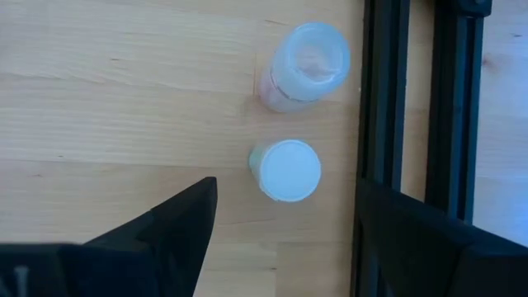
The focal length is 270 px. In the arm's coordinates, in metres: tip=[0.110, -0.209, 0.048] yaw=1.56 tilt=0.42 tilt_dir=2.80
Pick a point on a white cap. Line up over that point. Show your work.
White cap: at (290, 163)
Spot straight below the gripper: (289, 192)
Offset right in the image ≈ 0.001 m
Offset up in the image ≈ 0.012 m
Image right, in the arm's axes = (cos(yaw), sin(yaw)) = (cos(1.56), sin(1.56)) = (0.011, 1.000)
Image up, in the arm's axes = (-sin(yaw), cos(yaw)) = (-1.000, 0.011)
Move = offset right × image right + offset up × image up = 0.001 × (0.011, 1.000) + 0.012 × (-1.000, 0.011) = (-0.012, 0.001) m
Goal = tip + move = (0.110, -0.209) + (-0.012, 0.001) = (0.098, -0.208) m
Length of the move = √((-0.012)² + 0.001²) = 0.012 m
Lined up before the move (within 0.02 m)? 0.012 < 0.02, so yes
